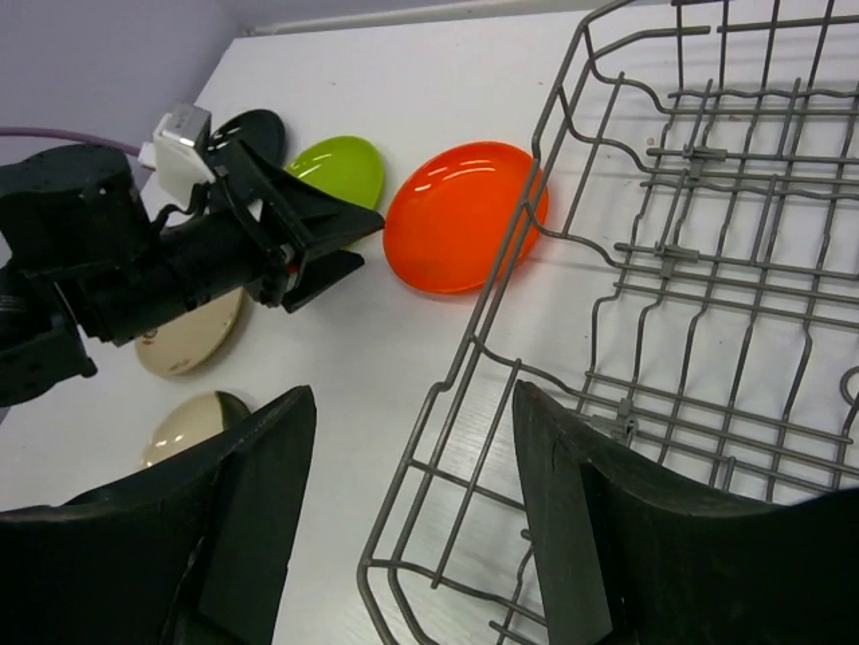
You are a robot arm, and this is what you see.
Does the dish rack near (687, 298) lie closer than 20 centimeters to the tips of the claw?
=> Nope
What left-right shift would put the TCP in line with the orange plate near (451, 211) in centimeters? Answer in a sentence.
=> It's 2.4 centimeters right.
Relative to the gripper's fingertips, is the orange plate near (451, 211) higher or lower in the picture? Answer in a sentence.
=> In the picture, the orange plate near (451, 211) appears higher than the gripper's fingertips.
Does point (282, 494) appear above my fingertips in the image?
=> Nope.
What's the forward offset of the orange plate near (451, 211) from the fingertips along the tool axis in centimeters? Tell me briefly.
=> 30.3 centimeters.
